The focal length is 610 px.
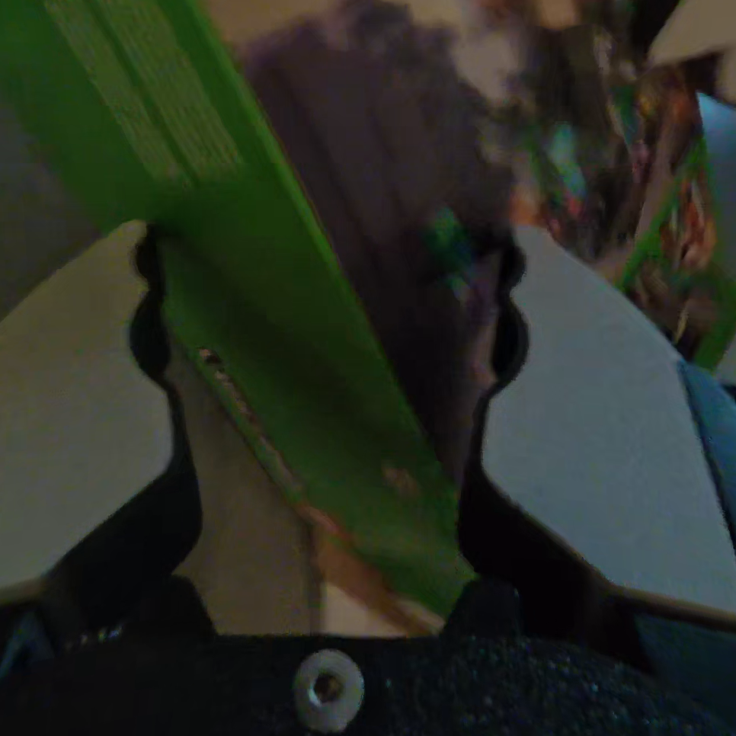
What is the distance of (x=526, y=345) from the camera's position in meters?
0.094

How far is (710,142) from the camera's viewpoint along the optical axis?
0.475 metres

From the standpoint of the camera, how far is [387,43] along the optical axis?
0.325 feet

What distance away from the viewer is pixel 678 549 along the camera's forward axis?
0.231ft

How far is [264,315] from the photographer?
0.419 feet

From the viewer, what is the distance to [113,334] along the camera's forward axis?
9.0 cm

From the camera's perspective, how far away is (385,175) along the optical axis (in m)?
0.105
